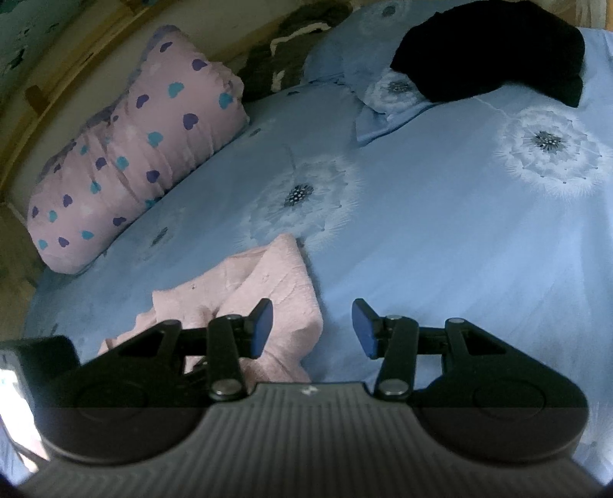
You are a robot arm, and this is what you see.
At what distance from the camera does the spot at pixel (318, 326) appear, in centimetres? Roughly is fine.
20cm.

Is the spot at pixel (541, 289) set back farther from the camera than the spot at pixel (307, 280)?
No.

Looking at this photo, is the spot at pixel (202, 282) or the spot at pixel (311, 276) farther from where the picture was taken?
The spot at pixel (202, 282).

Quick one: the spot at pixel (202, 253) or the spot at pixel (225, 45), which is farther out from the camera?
The spot at pixel (225, 45).

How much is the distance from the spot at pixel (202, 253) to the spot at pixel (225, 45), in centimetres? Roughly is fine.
111cm.

